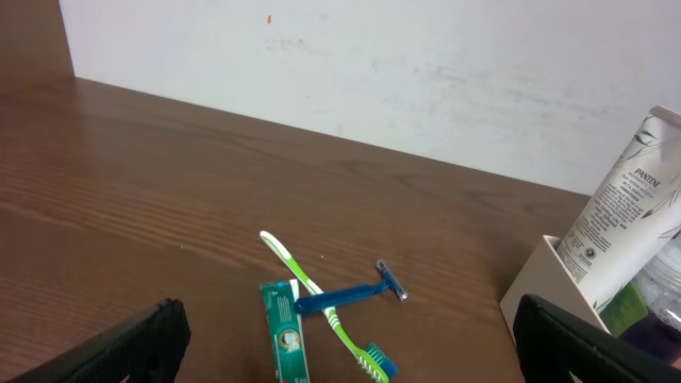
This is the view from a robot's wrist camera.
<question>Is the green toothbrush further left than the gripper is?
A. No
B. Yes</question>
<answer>A.</answer>
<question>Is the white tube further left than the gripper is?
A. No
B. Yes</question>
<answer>A.</answer>
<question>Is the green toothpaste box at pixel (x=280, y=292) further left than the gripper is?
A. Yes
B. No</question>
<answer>A.</answer>
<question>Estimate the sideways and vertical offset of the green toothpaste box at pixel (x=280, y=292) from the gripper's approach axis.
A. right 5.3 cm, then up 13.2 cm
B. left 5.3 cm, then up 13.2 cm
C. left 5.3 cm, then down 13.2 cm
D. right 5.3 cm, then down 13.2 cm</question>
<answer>C.</answer>
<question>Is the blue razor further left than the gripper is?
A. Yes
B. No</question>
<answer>A.</answer>
